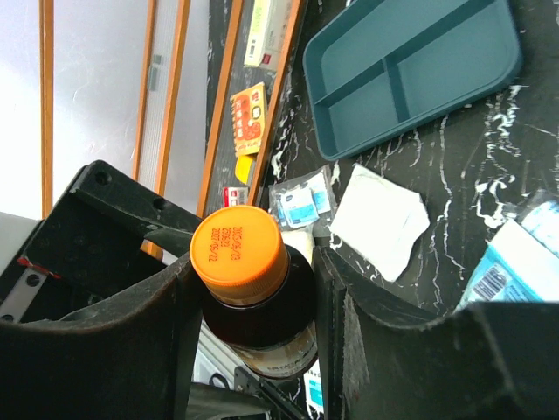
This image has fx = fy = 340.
### Need the farther of the spot at pixel (340,184) and the spot at pixel (26,70) from the camera. Reply in plain English.
I think the spot at pixel (26,70).

### For my depth test, please say which of the spot at pixel (190,173) and the spot at pixel (96,205) is the farther object. Reply in plain English.
Looks like the spot at pixel (190,173).

### Next: the spot at pixel (111,129) or the spot at pixel (323,283), which is closer to the camera? Reply in plain English.
The spot at pixel (323,283) is nearer.

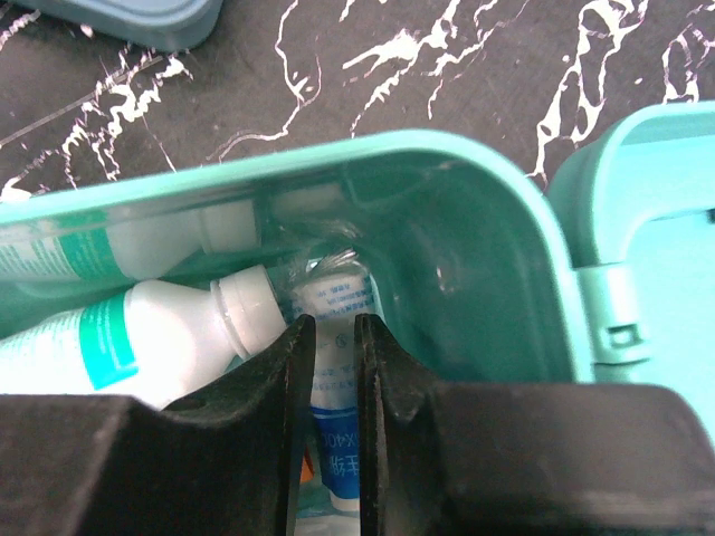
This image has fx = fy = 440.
### Need the farther of the spot at pixel (579,213) and the spot at pixel (325,438) from the camera. Reply in plain English.
I think the spot at pixel (325,438).

### For my depth test, please say which of the spot at pixel (153,140) and the spot at pixel (668,211) is the farther object. Reply in plain English.
Looks like the spot at pixel (153,140).

### Next: the spot at pixel (182,76) or the spot at pixel (542,375), which is closer to the camera? Reply in plain English.
The spot at pixel (542,375) is nearer.

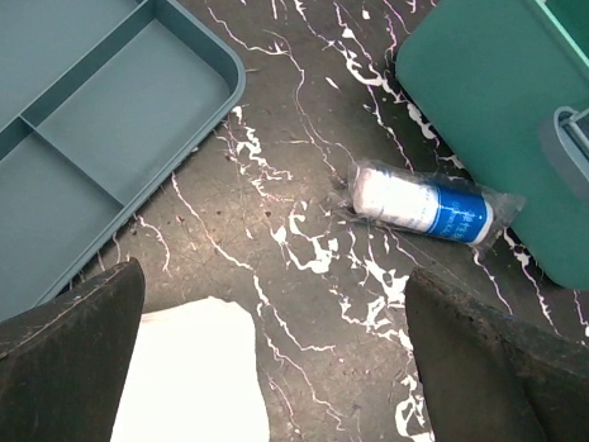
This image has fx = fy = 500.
### Need the farther of the spot at pixel (557,152) and the spot at pixel (373,299) from the camera. Reply in plain English.
I think the spot at pixel (373,299).

### For my depth test, please say which of the spot at pixel (517,227) and the spot at pixel (438,429) is the farther object. Reply in plain English.
Looks like the spot at pixel (517,227).

### Next: the spot at pixel (9,108) or the spot at pixel (413,109), which is closer to the camera? Reply in plain English.
The spot at pixel (9,108) is nearer.

